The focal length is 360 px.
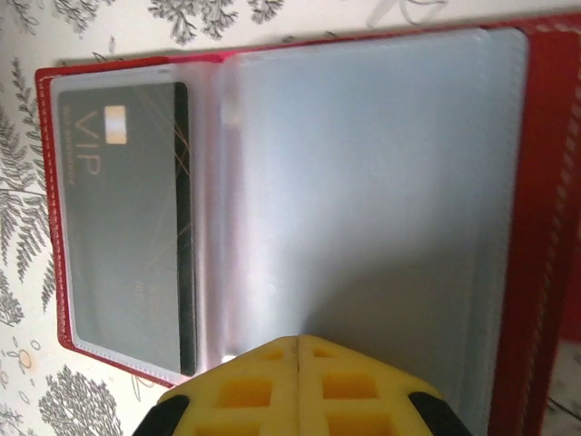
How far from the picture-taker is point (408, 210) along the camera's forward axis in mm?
79

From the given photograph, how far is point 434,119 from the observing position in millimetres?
74

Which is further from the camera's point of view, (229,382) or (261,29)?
(261,29)

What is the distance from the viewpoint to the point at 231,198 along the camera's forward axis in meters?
0.099

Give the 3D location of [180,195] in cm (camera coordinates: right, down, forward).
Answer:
(-3.2, -0.6, 10.0)

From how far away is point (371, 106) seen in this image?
7.9 cm

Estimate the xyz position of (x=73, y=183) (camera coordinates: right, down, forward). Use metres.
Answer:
(-0.073, -0.011, 0.117)

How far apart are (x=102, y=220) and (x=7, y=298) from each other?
0.311ft

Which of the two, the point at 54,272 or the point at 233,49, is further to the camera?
the point at 54,272

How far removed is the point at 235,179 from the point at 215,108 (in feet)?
0.064

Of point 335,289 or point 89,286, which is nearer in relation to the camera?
point 335,289

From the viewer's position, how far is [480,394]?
0.080 m

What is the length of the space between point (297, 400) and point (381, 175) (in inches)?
1.95

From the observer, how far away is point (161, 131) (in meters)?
0.098

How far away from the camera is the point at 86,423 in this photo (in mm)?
153

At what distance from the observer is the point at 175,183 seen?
0.100 metres

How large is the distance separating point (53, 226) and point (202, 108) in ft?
0.295
